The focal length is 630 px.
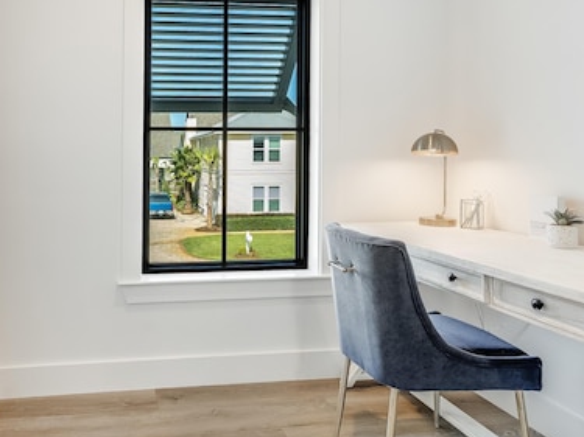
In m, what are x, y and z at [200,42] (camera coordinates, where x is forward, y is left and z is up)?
(3.16, 0.47, 0.90)

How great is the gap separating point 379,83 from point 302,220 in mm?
824

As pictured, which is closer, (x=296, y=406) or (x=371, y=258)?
(x=371, y=258)

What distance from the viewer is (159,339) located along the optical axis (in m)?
3.06

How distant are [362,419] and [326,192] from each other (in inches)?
43.9

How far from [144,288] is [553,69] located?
6.76 feet

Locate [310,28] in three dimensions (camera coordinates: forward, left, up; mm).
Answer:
(3276, -97, 1002)

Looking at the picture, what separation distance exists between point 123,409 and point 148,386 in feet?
0.84

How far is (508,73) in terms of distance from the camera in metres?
2.86

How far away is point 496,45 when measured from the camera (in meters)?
2.94

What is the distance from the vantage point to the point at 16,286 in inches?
114

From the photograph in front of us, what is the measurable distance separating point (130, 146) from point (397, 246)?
4.99ft

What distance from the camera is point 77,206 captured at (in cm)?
293

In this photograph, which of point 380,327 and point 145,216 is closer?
point 380,327

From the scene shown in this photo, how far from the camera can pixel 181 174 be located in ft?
10.5

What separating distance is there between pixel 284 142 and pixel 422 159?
74cm

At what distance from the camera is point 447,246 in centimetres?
242

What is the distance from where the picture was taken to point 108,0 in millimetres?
2903

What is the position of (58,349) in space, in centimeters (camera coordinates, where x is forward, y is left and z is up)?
(295, 112, -62)

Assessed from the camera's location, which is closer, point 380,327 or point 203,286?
point 380,327

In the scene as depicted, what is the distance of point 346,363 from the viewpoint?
2544 millimetres
